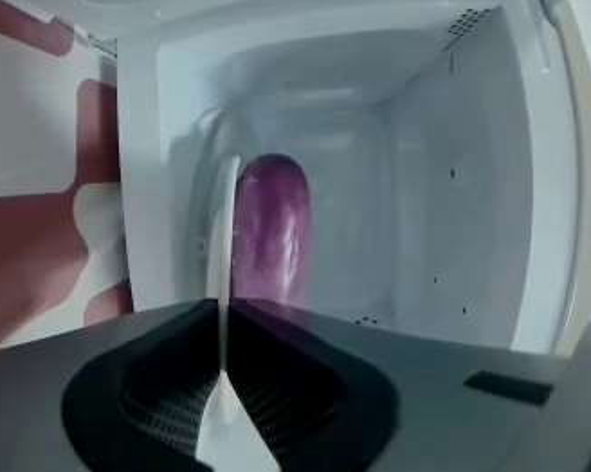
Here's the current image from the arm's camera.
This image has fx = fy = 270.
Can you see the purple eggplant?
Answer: yes
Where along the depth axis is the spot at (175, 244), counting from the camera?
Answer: Around 0.141m.
